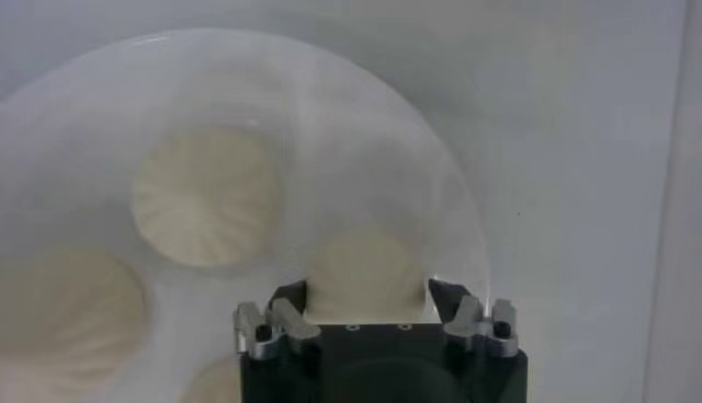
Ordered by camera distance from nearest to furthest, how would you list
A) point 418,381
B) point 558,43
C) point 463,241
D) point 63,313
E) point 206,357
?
1. point 418,381
2. point 63,313
3. point 206,357
4. point 463,241
5. point 558,43

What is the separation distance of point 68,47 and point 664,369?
50.2 centimetres

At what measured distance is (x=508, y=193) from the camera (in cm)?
27.1

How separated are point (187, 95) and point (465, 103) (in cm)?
18.4

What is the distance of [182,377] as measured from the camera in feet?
0.706

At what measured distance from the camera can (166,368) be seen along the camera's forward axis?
0.213 meters

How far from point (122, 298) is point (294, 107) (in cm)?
14.6

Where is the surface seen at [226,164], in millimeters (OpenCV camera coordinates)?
(-75, -25, 212)

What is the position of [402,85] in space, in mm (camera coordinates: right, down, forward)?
(33, -84, 248)

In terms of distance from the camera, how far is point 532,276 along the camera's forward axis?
27.8cm

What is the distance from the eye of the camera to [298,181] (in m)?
0.227

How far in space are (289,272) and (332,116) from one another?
0.101m

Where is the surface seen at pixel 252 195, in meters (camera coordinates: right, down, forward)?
(-0.060, -0.008, 0.216)

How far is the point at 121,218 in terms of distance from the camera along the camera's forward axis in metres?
0.203

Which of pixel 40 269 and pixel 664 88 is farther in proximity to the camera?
pixel 664 88

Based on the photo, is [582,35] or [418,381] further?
[582,35]

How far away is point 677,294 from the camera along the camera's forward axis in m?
0.312

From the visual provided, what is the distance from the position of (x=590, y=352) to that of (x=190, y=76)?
35.7cm

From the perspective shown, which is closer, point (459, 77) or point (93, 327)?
point (93, 327)

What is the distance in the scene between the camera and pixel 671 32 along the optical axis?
30.3 centimetres

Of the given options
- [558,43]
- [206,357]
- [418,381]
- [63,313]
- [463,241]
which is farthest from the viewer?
[558,43]

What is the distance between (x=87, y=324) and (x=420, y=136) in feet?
0.717

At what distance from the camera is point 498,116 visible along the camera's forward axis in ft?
0.874
